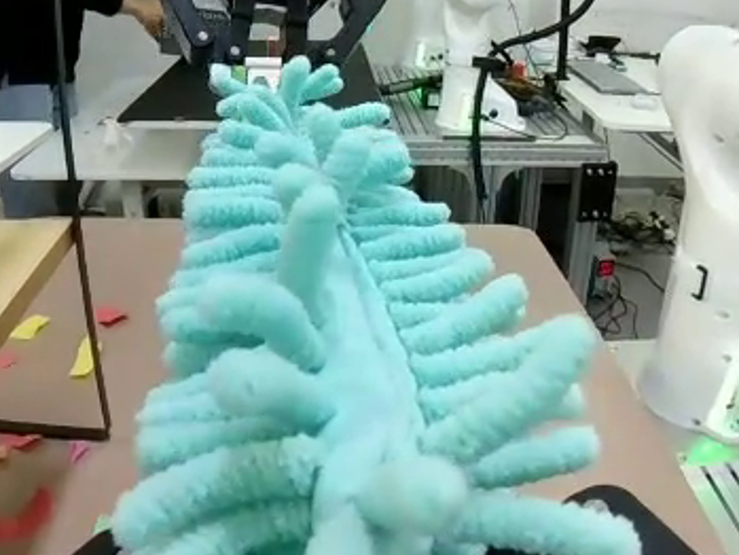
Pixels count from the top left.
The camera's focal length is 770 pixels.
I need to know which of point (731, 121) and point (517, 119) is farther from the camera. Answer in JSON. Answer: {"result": "point (517, 119)"}
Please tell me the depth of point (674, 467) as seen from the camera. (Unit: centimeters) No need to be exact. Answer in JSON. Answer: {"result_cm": 50}
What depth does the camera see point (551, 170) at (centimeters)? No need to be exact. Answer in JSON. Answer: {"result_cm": 198}
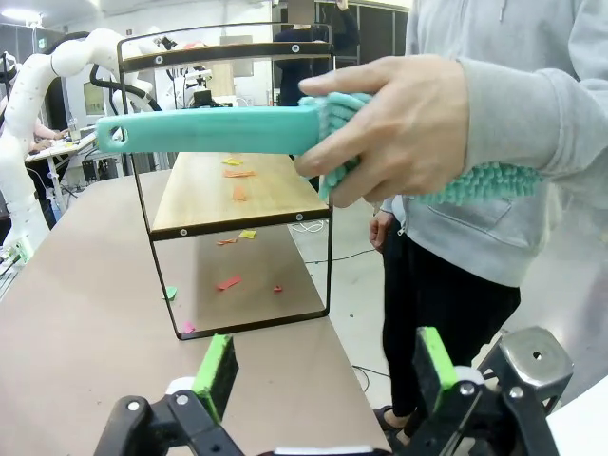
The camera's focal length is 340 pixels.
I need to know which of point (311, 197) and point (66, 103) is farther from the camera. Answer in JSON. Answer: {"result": "point (66, 103)"}
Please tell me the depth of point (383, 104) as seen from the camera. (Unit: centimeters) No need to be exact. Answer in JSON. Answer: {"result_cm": 18}
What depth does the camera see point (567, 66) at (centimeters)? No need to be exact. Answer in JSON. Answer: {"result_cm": 27}
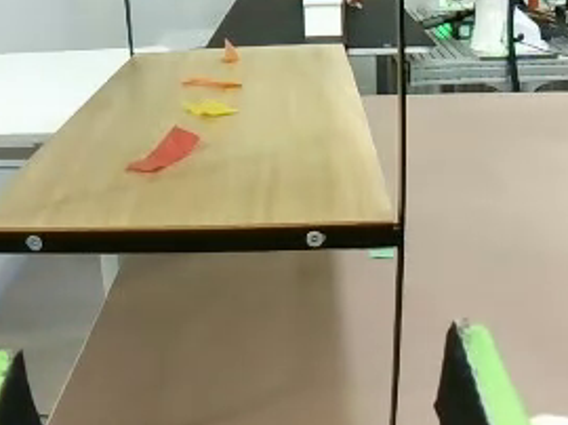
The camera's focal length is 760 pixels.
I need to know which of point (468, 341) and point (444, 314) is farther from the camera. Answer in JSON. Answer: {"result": "point (444, 314)"}
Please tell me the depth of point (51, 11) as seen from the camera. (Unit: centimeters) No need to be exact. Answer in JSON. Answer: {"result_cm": 292}
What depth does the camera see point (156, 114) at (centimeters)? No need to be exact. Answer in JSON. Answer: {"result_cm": 49}
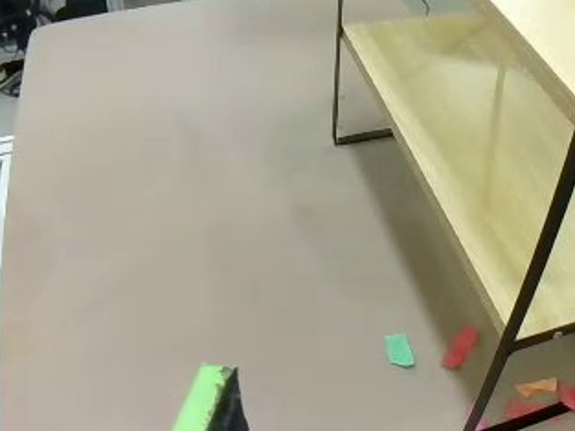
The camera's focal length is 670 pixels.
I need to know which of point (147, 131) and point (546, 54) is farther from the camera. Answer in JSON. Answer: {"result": "point (147, 131)"}
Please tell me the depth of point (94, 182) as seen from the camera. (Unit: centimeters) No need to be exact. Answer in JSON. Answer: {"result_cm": 75}
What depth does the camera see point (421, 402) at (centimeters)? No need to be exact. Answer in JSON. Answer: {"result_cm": 55}
